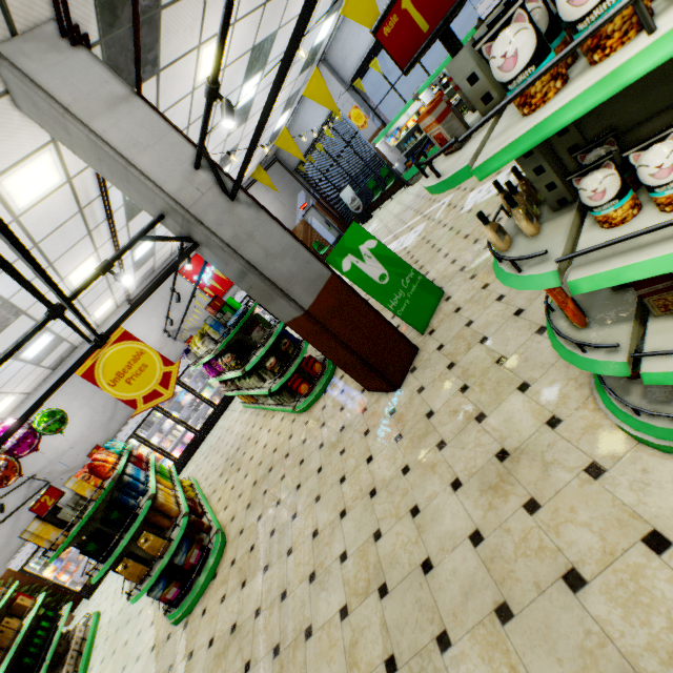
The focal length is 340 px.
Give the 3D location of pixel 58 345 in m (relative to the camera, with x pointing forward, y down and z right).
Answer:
(9.30, 0.25, -7.68)

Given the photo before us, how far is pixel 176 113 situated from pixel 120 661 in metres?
9.17

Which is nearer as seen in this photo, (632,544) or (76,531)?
(632,544)

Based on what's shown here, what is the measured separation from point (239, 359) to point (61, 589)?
33.7 feet

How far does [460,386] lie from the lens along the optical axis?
344cm

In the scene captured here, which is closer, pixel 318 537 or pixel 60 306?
pixel 60 306

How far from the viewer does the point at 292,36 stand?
6.47 ft

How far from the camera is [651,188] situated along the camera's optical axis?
1.11 meters

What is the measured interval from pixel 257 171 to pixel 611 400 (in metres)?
3.24

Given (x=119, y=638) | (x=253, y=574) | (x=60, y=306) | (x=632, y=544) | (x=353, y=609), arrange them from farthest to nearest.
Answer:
1. (x=119, y=638)
2. (x=253, y=574)
3. (x=60, y=306)
4. (x=353, y=609)
5. (x=632, y=544)

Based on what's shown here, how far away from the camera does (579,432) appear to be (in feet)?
7.38

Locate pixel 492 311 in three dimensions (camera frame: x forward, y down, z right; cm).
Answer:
(382, -28, 177)

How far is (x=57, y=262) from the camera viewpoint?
6.12 metres

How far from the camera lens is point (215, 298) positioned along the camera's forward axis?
583cm

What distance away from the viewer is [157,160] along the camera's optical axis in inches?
130

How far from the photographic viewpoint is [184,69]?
5.25m

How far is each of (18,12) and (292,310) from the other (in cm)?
338

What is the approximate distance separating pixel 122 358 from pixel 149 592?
3627 mm

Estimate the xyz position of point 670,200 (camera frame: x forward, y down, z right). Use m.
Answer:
(1.10, -0.44, 1.09)

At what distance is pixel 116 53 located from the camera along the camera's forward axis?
3914 millimetres

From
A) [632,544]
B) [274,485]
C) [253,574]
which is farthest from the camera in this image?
[274,485]

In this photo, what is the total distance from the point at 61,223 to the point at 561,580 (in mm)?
7351

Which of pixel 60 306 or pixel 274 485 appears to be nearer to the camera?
pixel 60 306
